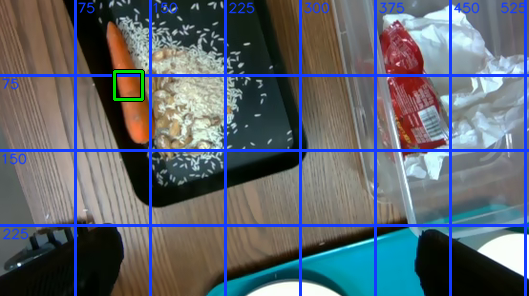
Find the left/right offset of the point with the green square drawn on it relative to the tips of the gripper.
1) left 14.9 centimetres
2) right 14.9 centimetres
1

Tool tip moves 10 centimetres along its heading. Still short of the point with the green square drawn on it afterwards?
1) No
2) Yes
2

